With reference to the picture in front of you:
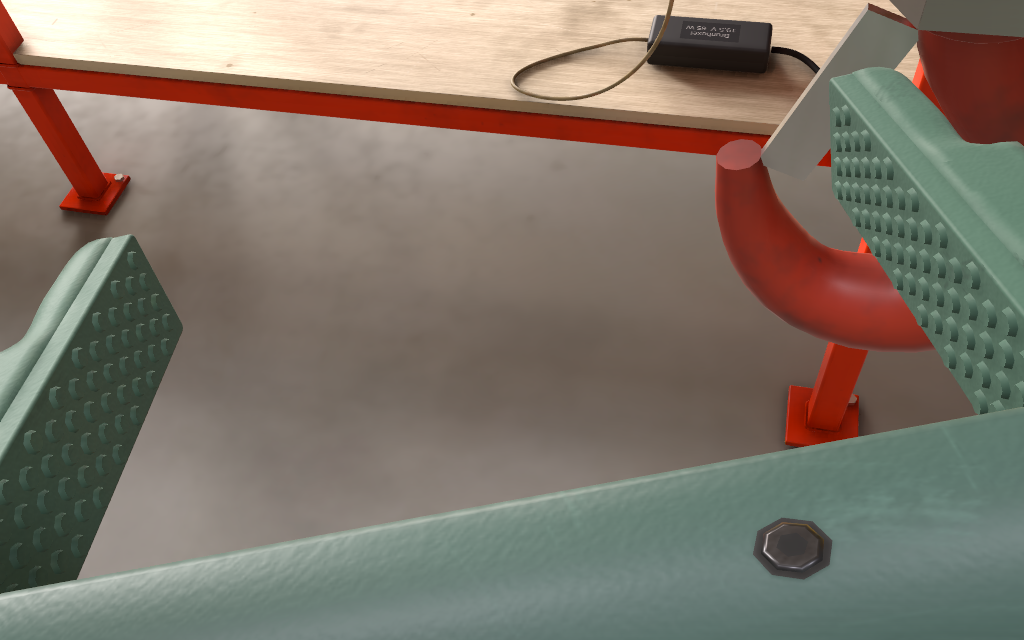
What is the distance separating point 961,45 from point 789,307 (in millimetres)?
110

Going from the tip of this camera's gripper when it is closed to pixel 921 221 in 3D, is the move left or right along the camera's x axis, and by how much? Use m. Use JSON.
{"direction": "right", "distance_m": 0.054}

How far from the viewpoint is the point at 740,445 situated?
992 mm

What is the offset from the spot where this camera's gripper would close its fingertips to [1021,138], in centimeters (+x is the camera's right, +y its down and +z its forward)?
(13.8, -3.0, 9.2)

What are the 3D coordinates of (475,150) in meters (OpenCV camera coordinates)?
(-0.051, -0.236, 1.302)

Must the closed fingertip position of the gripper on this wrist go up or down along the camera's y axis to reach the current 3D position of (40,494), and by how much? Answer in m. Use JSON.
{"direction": "down", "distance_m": 0.039}

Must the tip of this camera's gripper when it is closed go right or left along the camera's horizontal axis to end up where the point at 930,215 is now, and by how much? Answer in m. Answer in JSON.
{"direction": "right", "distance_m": 0.054}

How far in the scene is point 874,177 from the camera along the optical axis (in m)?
0.125

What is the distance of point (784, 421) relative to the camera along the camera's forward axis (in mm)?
1006

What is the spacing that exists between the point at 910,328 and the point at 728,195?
3.09 inches

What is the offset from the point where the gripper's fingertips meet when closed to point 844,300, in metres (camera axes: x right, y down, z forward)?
(0.117, 0.011, 0.163)

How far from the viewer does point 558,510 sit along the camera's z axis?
2.59 inches

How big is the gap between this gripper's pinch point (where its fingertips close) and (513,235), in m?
1.053

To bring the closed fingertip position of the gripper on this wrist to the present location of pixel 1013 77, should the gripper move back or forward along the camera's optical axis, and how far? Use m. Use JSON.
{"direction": "forward", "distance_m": 0.081}

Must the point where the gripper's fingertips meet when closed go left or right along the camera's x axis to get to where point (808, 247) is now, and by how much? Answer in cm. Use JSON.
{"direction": "right", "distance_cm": 10.4}

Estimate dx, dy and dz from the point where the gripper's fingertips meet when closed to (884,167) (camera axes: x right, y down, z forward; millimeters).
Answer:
(53, -2, -31)

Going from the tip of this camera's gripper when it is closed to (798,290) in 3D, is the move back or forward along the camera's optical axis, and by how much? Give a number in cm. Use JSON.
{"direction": "forward", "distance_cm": 16.2}

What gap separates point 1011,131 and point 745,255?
3.48 inches

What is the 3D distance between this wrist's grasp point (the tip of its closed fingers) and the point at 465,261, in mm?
1031

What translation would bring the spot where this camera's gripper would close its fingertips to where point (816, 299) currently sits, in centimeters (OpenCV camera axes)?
(10.7, 1.1, 16.3)
